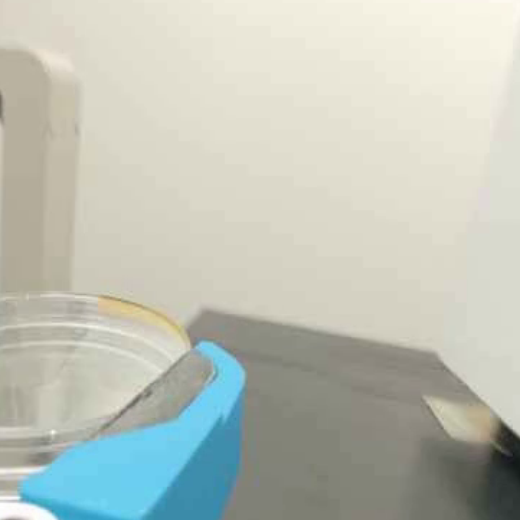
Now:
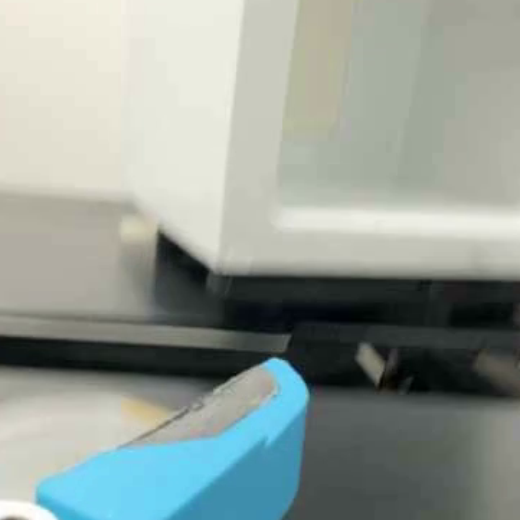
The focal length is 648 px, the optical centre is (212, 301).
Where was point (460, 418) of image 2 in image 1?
out of view
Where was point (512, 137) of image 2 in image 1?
out of view
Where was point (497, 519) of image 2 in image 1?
out of view
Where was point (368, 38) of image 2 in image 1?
out of view
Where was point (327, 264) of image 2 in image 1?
out of view
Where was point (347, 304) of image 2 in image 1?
out of view
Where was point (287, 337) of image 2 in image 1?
out of view
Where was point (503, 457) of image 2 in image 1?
out of view
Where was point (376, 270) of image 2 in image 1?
out of view
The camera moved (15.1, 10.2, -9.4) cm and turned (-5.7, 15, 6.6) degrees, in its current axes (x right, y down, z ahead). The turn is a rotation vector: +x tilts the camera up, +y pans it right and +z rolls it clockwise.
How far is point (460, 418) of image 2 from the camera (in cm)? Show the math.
Same point in image 1: out of view, so can't triangulate
Depth by eye ≈ 31.9 cm
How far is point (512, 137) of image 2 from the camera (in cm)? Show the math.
Same point in image 1: out of view, so can't triangulate
Depth by eye ≈ 55.8 cm
